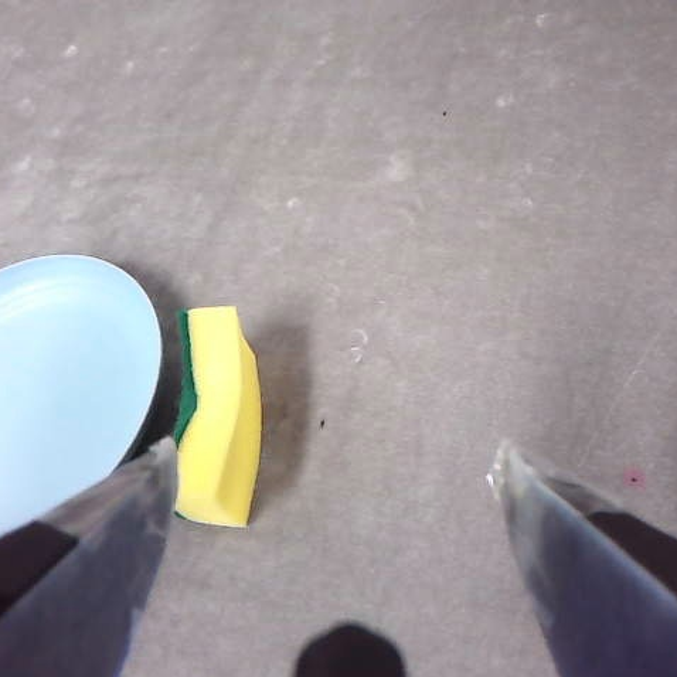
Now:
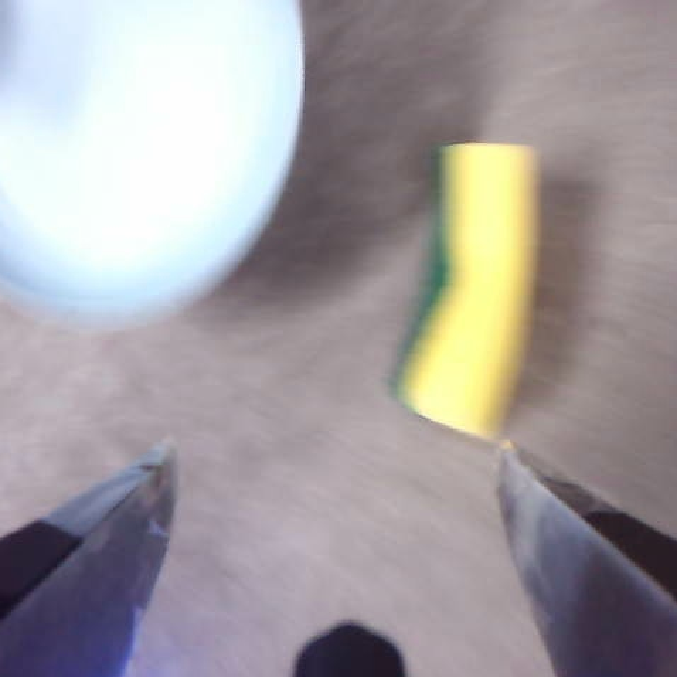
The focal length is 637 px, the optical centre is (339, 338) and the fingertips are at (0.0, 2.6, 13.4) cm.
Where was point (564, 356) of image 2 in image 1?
[295, 453]
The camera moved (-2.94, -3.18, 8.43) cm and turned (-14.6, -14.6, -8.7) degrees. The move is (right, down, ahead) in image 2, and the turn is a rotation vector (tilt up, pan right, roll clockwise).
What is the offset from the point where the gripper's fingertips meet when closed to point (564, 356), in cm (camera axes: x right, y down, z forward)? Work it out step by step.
In image 1: (295, 453)
Lens distortion: small
Without the rotation = (295, 453) rotated by (14.6, 14.6, 8.7) degrees = (454, 294)
Disparity in x = 454 - 564 = -110 px
Pixels from centre = 454 - 339 = 115 px
Depth = (focal length * move right - pixels from centre * move ahead) / disparity = (637 * (-2.94) - 115 * 8.43) / (-110) = (-1872.78 - 969.45) / (-110) = -2842.23 / (-110) = 25.8 cm
Right of the camera = (x - centre x) * depth / focal length = (564 - 339) * 25.8 / 637 = 9.1 cm
Down from the camera = (y - centre y) * depth / focal length = (356 - 338) * 25.8 / 637 = 0.7 cm
From the fingertips = (right, down, depth) - fingertips = (9.1, 0.7, 25.8) - (0.0, 2.6, 13.4) = (9.1, -1.9, 12.4) cm
Would closing now pinch that exact spot? no
